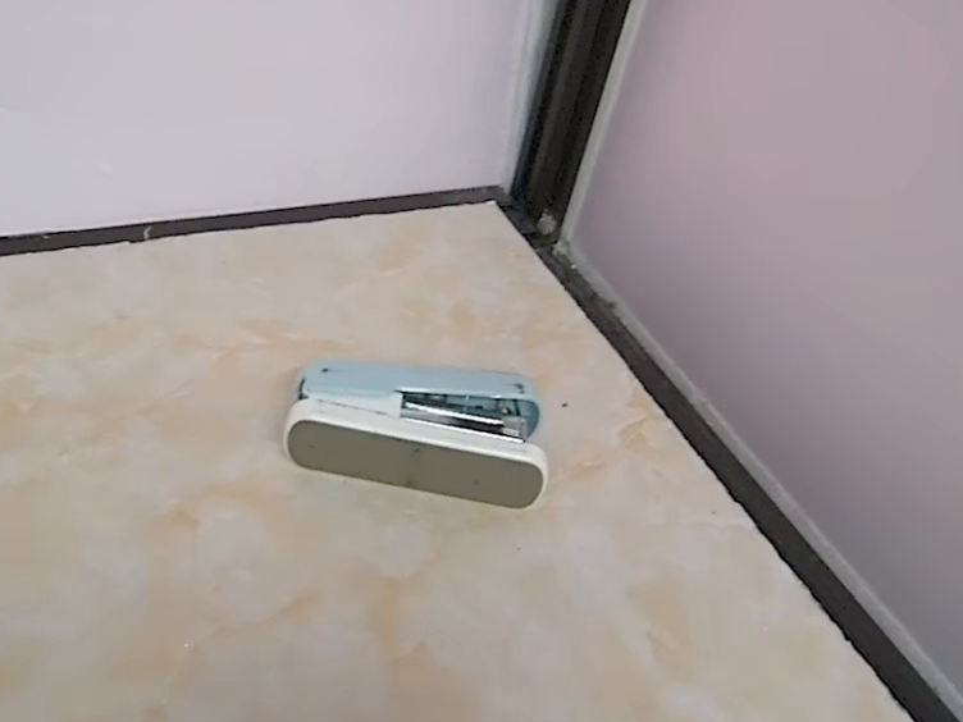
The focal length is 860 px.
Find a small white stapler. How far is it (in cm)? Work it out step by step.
Location: (410, 425)
Endpoints: (295, 400), (534, 445)
Apparent size = sqrt((534 - 295)^2 + (445 - 400)^2) = 243 px
Physical size: about 9.7 cm
Depth = focal length * physical size / apparent size = 860 * 9.7 / 243 = 34.3 cm
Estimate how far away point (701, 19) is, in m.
0.46
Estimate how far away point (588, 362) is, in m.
0.44
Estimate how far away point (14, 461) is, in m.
0.34
